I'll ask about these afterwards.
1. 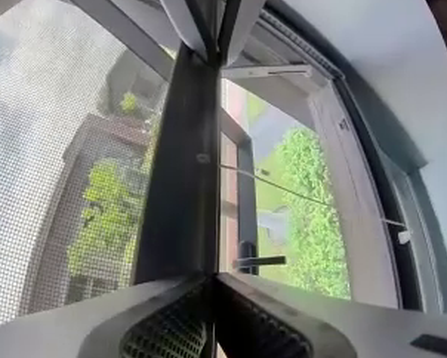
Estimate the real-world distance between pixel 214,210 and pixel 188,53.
roughly 12.5 centimetres
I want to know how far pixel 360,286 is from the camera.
roughly 34.6 centimetres
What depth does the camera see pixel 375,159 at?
roughly 37.6 centimetres
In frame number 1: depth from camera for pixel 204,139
roughly 13.5 centimetres
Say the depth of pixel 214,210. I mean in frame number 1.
roughly 12.3 centimetres
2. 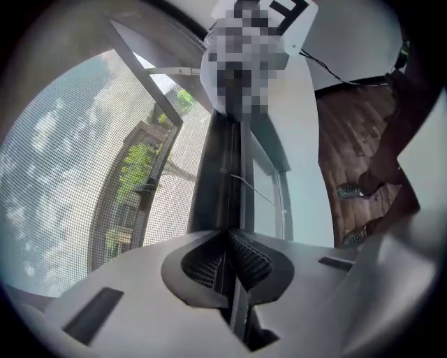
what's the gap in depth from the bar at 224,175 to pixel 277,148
roughly 53.6 centimetres
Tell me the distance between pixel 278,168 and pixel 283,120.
roughly 46.7 centimetres
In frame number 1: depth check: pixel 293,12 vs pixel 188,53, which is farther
pixel 293,12
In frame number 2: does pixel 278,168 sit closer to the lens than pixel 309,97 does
nope
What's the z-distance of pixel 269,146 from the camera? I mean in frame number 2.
roughly 65.5 centimetres
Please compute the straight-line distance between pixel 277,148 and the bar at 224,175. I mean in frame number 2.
roughly 68.3 centimetres
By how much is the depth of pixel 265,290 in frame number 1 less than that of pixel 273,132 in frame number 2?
47.3 centimetres
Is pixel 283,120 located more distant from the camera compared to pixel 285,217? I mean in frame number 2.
nope
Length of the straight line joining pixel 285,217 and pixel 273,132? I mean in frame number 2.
roughly 69.9 centimetres
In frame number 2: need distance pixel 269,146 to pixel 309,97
roughly 37.2 centimetres
